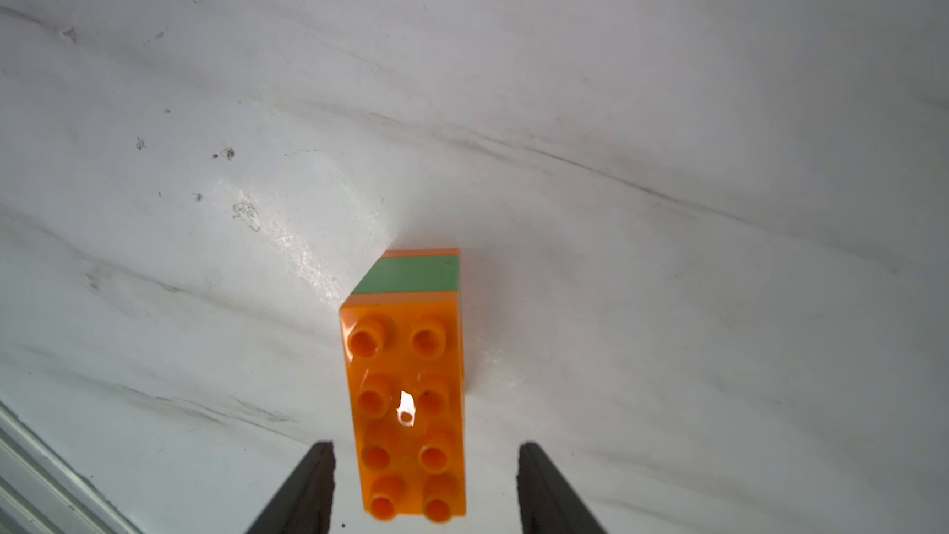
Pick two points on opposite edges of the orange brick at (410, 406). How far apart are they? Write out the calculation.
Real size ≈ 3.0 cm
Endpoints: (352, 412), (463, 401)
Size in the image = √((463 − 352)² + (412 − 401)²) = 112 px
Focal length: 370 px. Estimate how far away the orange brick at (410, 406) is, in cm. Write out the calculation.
Depth = focal length × real size / size in the image = 370 × 3.0 / 112 = 9.9 cm
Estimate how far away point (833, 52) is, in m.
0.121
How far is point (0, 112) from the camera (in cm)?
15.6
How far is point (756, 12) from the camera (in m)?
0.121
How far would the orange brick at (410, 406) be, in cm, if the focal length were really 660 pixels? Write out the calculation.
Depth = focal length × real size / size in the image = 660 × 3.0 / 112 = 17.7 cm
